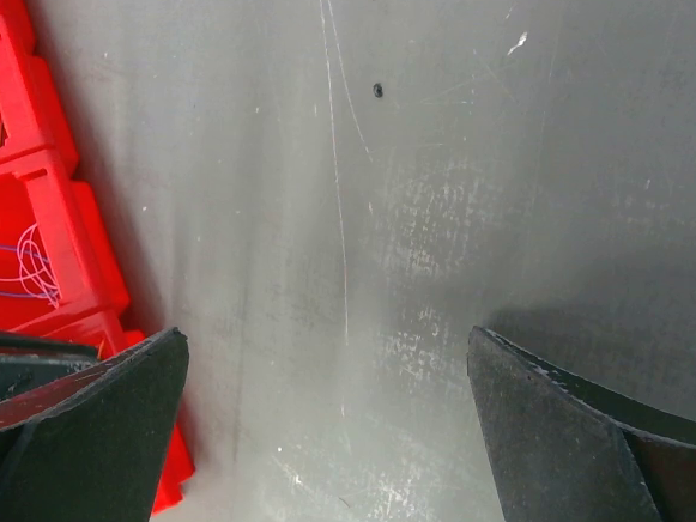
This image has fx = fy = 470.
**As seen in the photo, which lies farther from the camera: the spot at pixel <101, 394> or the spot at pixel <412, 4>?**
the spot at pixel <412, 4>

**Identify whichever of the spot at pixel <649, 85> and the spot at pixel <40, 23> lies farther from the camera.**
the spot at pixel <40, 23>

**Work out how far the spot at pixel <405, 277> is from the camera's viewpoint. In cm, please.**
roughly 16.8 cm

